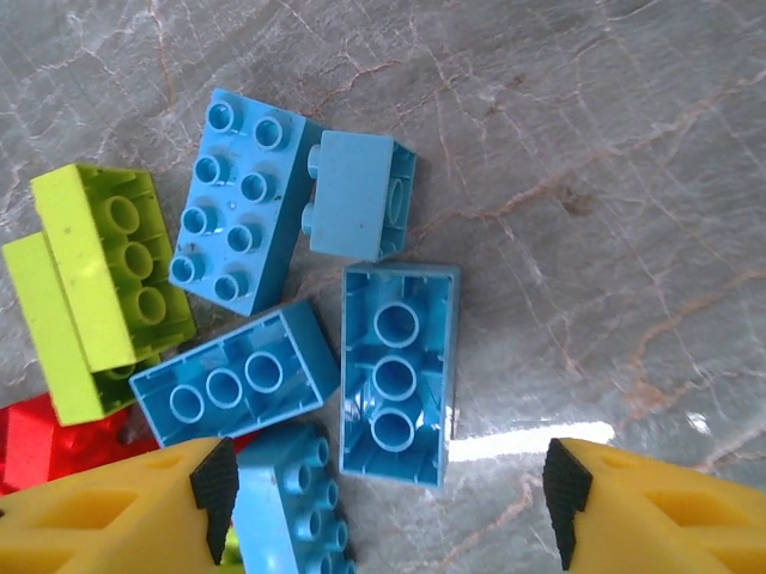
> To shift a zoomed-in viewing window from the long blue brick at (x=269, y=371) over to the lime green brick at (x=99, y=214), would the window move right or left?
Left
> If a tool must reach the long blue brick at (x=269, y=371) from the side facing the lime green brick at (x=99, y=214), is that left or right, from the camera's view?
Left
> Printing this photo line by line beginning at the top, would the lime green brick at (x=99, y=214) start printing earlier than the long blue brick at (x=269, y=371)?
Yes
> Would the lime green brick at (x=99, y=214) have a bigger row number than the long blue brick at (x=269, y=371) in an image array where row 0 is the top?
No
